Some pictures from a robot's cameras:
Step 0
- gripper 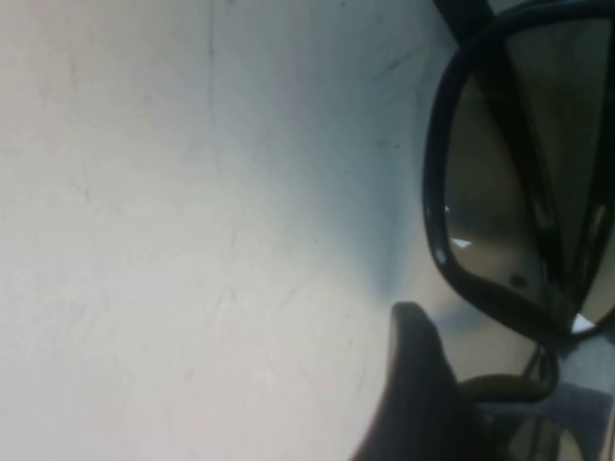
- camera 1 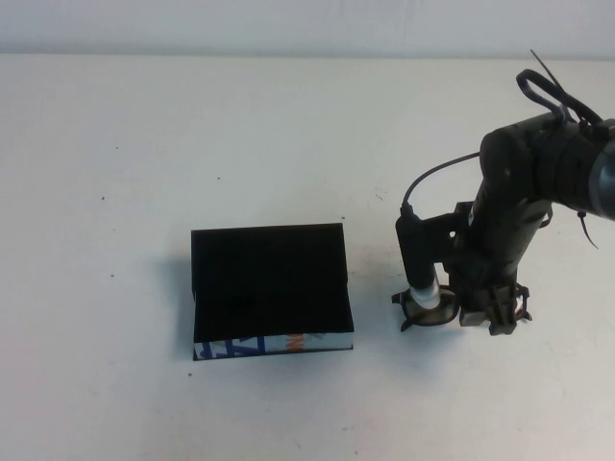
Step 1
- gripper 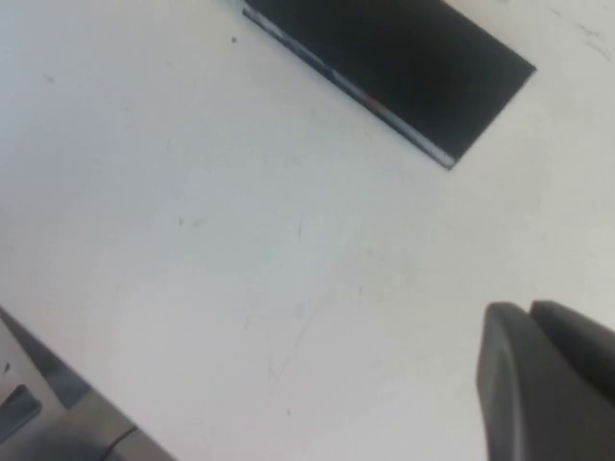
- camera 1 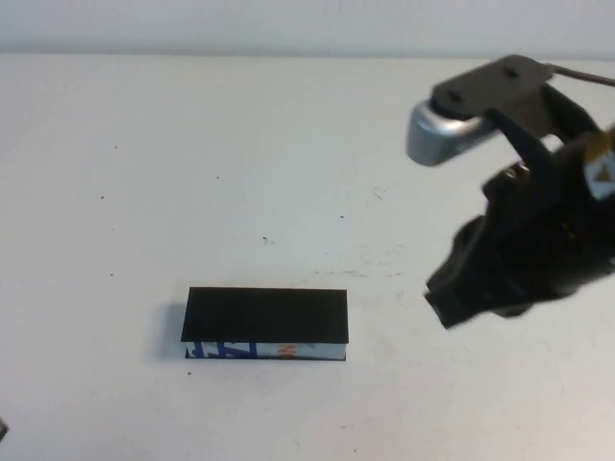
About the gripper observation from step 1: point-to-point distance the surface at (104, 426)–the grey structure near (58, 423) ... 0.03 meters
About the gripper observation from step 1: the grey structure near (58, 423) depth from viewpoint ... 0.38 meters
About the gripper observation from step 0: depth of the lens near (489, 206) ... 0.13 meters
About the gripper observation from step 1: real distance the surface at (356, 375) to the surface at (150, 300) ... 0.14 meters
